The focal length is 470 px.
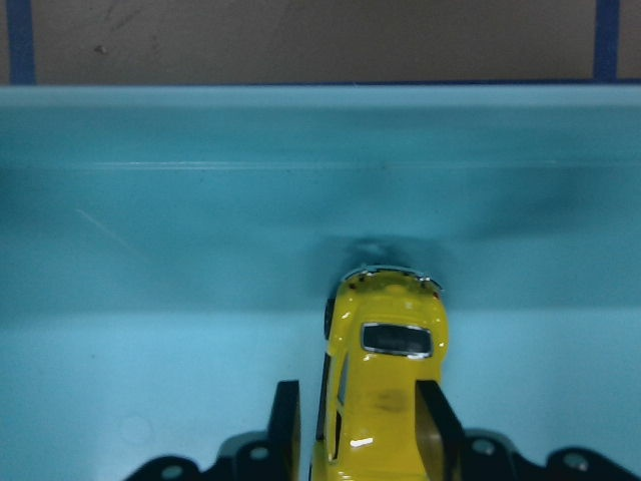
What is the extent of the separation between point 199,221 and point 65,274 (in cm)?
5.9

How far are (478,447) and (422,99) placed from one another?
8.3 cm

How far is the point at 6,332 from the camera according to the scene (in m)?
0.192

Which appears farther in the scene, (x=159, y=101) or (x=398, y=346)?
(x=398, y=346)

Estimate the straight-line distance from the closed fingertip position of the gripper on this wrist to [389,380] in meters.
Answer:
0.015

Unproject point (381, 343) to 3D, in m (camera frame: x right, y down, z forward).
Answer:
(0.021, 0.036, 0.164)

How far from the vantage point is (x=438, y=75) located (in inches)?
7.55

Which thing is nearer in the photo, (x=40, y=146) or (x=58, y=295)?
(x=40, y=146)

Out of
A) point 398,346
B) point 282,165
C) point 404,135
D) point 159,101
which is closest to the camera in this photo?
point 159,101

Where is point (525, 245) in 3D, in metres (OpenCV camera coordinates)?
(0.085, 0.002, 0.195)

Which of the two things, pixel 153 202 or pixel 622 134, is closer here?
pixel 622 134

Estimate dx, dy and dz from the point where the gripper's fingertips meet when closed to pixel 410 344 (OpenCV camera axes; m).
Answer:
(0.019, -0.021, 0.005)

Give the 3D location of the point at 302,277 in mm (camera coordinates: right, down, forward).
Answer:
(-8, 15, 196)

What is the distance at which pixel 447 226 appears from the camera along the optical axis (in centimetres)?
19.5

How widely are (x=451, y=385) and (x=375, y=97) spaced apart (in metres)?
0.144

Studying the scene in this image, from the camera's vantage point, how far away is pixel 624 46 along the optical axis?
0.630 ft

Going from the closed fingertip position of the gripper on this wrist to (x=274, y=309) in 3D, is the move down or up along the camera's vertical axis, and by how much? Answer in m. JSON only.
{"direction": "up", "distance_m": 0.029}

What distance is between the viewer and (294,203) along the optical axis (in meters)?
0.192

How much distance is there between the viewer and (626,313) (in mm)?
197

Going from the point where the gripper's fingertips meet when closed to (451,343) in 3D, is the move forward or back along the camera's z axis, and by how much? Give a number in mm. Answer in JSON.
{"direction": "forward", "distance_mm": 39}

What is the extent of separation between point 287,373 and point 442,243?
0.281ft

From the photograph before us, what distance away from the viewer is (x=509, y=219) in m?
0.194

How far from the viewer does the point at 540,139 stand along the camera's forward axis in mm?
141

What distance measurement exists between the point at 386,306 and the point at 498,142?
6.7 centimetres

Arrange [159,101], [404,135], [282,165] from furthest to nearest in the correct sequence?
[282,165], [404,135], [159,101]

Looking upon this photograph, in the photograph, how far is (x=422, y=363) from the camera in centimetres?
16.4

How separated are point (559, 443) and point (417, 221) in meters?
0.115
